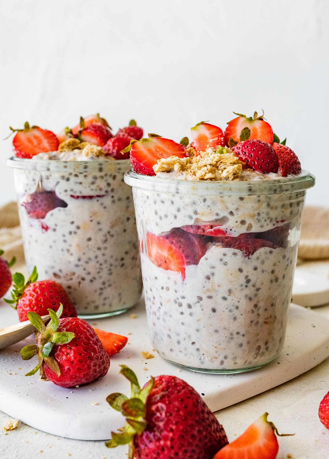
Quick check: the fresh strawberry on board seen at 66,351 wider than 5 cm? Return a boolean. Answer: False
How wide does the strawberry slice seen at 176,249 measure? [centimetres] Reply in plain English. Answer: In reality, the strawberry slice seen at 176,249 is 2.5 cm wide.
Sanity check: how long is the sliced strawberry half seen at 244,243 really? [centimetres] Reply in plain English. Answer: The estimated length of the sliced strawberry half seen at 244,243 is 3.0 cm.
Does a 20 cm opening suffice to grasp the glass jar seen at 218,267 across its width? Return a boolean. Answer: True
Tell me how long the jar rim seen at 221,185 is, end to end. [centimetres] Reply in plain English. Answer: At full length, the jar rim seen at 221,185 measures close to 8.6 cm.
